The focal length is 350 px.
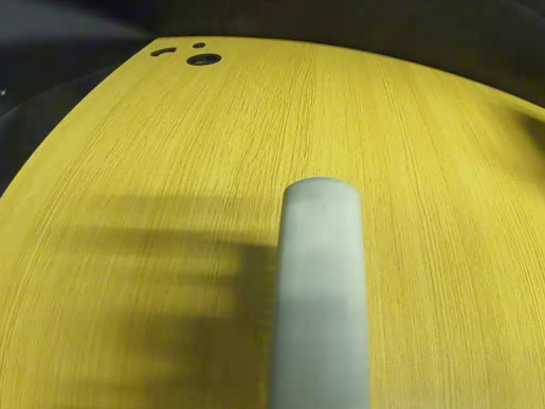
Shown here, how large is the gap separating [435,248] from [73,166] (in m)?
0.340

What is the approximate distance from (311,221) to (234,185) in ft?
0.479

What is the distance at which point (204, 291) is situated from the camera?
21.1cm

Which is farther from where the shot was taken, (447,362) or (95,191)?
(95,191)

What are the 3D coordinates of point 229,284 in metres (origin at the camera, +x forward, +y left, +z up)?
(0.215, 0.029, -0.059)

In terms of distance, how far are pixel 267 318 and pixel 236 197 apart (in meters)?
0.112

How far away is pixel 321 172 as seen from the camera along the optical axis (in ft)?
0.962

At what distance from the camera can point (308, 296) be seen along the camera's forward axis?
0.383ft

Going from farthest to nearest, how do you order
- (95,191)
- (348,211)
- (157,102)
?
(157,102)
(95,191)
(348,211)

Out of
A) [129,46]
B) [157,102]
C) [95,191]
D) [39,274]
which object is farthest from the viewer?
[129,46]

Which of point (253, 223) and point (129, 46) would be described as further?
point (129, 46)

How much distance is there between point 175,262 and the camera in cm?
22.5

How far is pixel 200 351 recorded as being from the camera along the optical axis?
183 mm

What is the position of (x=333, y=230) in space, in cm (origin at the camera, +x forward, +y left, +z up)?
(13.7, -2.5, -1.2)

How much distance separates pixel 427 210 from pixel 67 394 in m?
0.321

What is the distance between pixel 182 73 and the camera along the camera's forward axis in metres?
0.420

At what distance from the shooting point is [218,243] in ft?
0.778

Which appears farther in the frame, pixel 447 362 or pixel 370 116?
pixel 370 116

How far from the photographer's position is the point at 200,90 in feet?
1.258

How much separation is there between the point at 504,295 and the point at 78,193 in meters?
0.376

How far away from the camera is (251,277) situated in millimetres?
220

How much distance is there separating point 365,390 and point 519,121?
56.2 cm

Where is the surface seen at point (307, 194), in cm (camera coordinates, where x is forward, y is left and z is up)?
(15.1, -1.5, 0.5)
